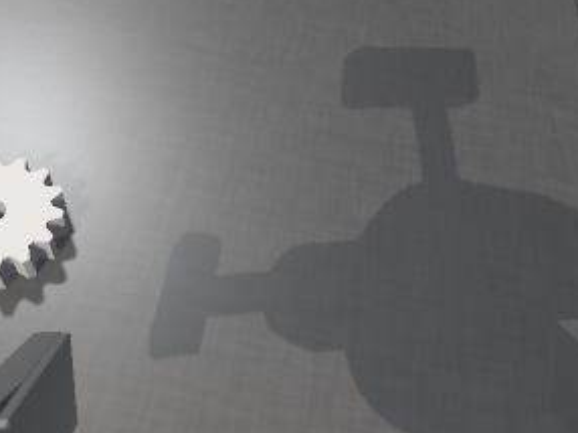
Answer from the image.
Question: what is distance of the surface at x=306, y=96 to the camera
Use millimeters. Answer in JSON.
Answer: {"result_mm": 256}

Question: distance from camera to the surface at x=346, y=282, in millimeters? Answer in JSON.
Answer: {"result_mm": 213}

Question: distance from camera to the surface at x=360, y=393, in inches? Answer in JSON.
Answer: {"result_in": 7.6}

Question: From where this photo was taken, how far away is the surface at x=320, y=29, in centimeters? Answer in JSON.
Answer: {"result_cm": 28.1}

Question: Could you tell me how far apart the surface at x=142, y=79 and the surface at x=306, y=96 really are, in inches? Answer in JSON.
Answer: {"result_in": 3.0}

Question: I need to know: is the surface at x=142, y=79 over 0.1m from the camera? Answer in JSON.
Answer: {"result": true}

